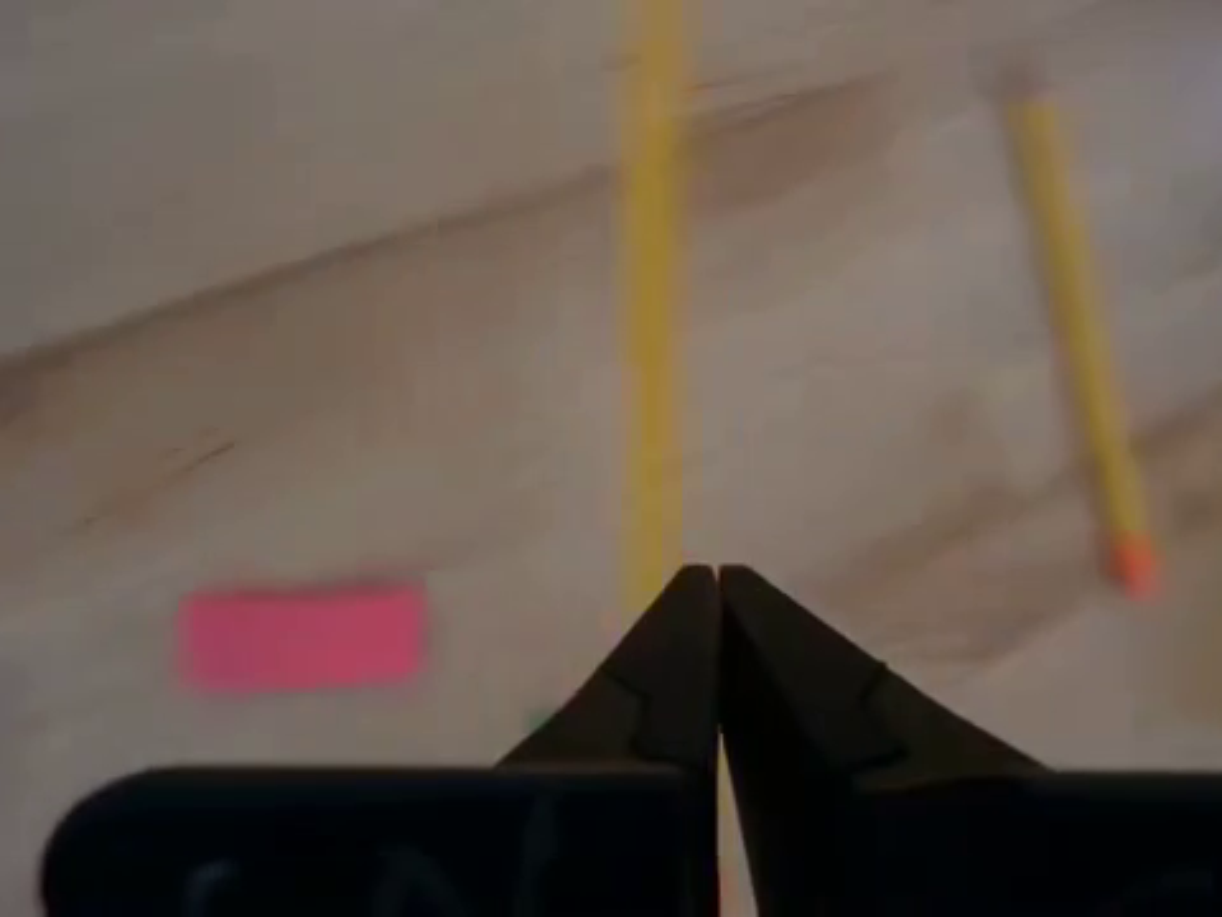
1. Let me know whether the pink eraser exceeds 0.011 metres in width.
yes
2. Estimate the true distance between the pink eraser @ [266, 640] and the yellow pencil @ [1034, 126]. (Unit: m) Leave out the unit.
0.252
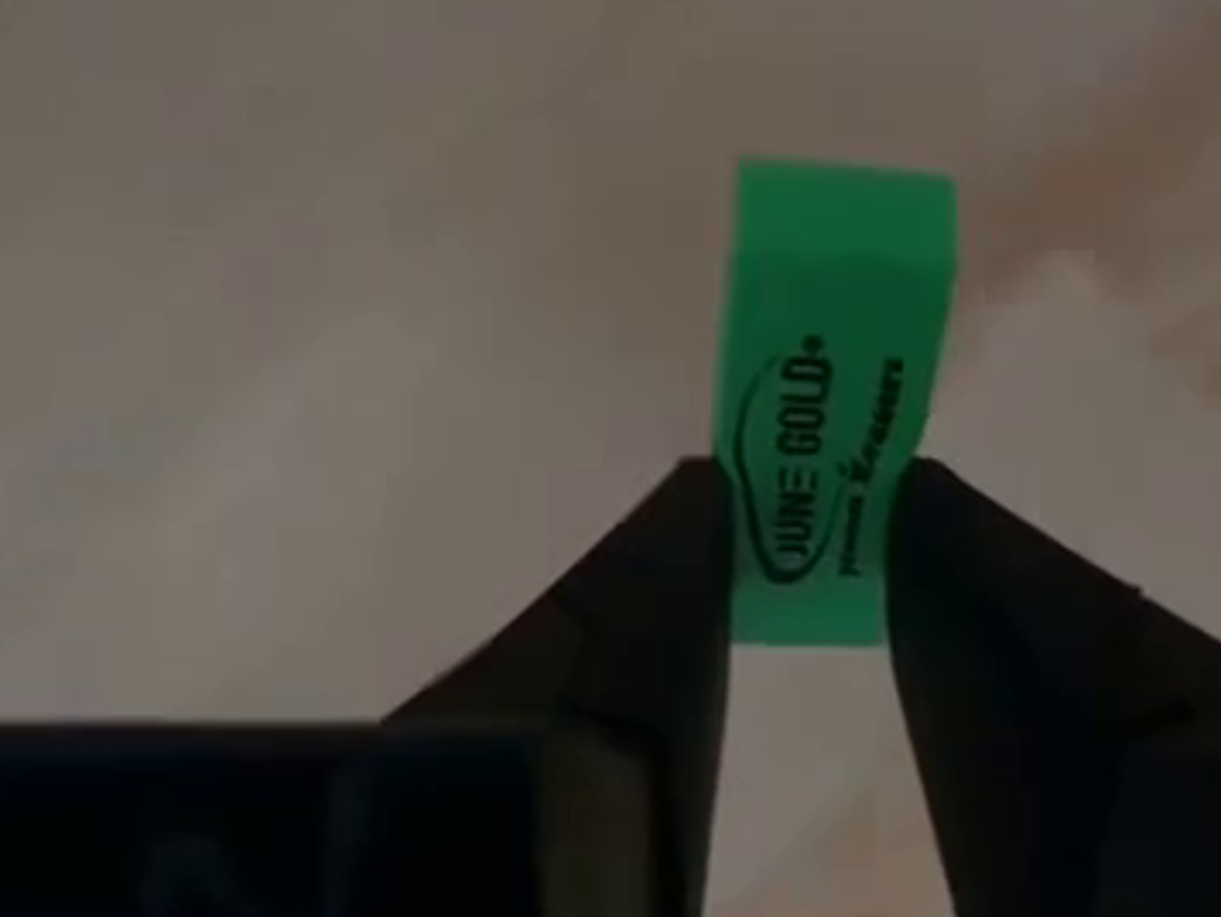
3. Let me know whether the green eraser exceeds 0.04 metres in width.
no
